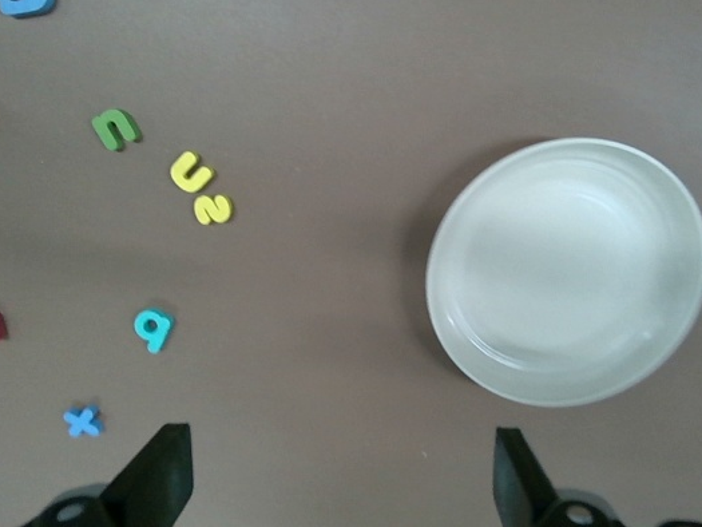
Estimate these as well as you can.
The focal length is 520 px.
**Measure how far point <472, 393> and point <622, 312> are from each other. Use mm.**
132 mm

**Measure how far point <555, 261> and point <158, 288> are from each other. Use mm.**
298 mm

**Measure how far point <669, 478> and point <107, 472> are from each other. Use mm.**
480 mm

**the depth at point <622, 312>? Use mm.**
381 mm

